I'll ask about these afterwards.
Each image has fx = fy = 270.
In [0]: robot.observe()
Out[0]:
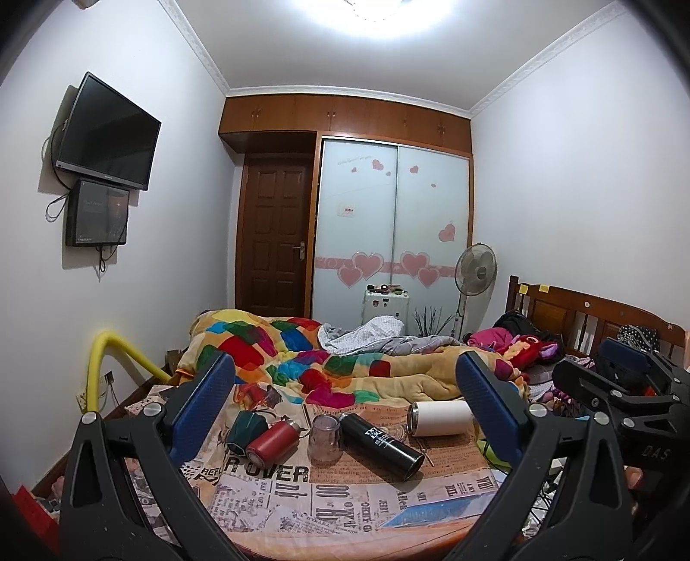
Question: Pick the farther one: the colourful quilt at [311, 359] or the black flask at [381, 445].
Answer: The colourful quilt

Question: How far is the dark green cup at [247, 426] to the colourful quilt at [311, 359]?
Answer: 0.61 m

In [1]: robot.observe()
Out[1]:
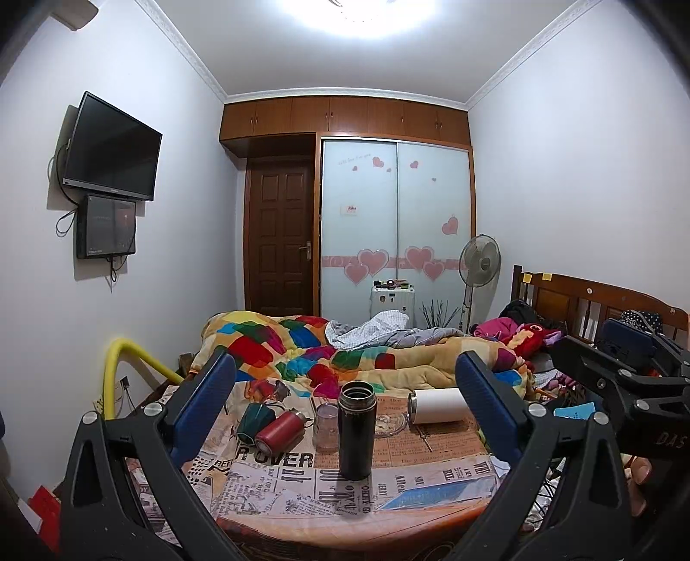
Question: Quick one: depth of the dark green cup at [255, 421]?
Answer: 0.48 m

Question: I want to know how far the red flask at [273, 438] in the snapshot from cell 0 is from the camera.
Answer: 0.43 m

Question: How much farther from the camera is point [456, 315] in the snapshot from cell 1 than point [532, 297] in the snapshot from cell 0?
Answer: 1.01 m

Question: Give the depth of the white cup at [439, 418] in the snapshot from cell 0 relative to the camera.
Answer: 0.49 m

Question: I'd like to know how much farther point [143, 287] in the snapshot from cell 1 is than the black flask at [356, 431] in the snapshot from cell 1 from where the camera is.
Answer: 0.90 m

